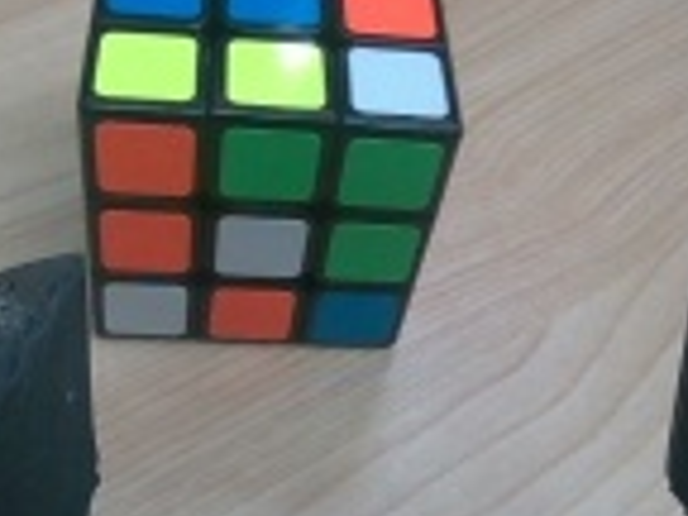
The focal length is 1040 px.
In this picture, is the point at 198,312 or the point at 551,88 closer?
the point at 198,312

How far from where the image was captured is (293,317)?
0.606 feet

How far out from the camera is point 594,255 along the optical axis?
218 millimetres

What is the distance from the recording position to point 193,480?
172 millimetres

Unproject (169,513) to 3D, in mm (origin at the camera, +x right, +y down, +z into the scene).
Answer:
(-29, 42, 167)

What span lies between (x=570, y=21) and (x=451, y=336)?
10.9cm

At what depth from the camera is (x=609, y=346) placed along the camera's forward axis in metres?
0.20

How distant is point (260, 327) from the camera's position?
0.609 feet

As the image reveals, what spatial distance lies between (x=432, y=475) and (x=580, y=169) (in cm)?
8.8

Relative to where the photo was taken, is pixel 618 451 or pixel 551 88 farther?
pixel 551 88

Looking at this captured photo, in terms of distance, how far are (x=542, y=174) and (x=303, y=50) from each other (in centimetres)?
9.0

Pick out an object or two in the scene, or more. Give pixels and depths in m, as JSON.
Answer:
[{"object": "cube", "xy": [260, 121], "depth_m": 0.150}]

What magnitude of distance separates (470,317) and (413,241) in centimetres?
3.8

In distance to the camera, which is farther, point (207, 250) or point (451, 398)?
point (451, 398)

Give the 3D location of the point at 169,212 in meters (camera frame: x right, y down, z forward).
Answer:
(-0.028, -0.007, 0.162)

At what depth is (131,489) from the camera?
0.554 ft

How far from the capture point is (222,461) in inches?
6.88

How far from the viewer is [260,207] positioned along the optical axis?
6.41 inches
